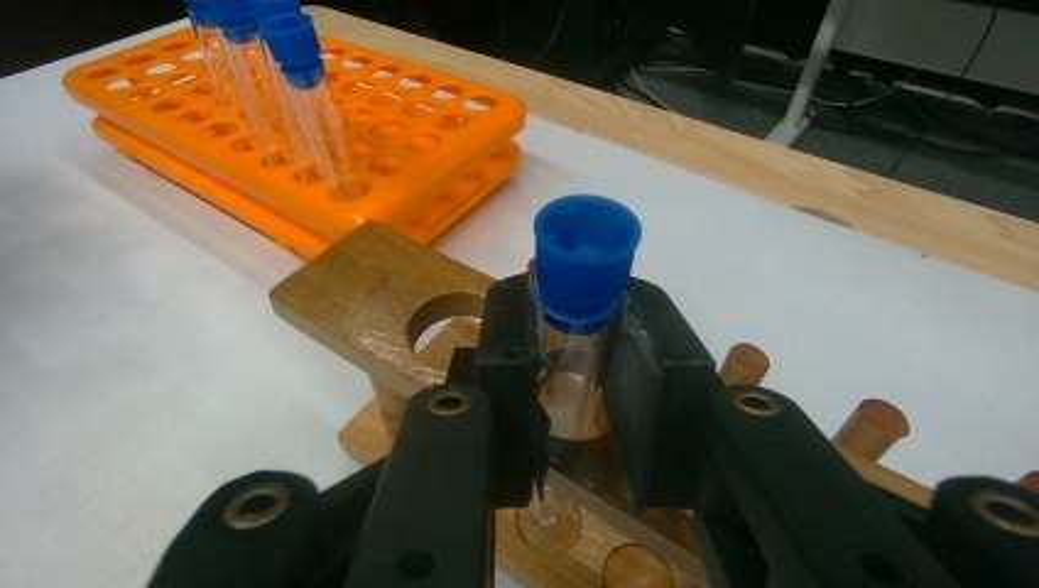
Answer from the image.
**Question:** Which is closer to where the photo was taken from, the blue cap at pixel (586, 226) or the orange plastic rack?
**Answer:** The blue cap sits closer.

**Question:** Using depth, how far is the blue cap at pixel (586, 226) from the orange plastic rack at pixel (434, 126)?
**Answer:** Somewhere around 0.203 m.

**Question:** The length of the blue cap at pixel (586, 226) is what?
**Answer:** Approximately 0.019 m.

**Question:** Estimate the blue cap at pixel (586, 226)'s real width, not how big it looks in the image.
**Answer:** About 0.012 m, judging by the image.

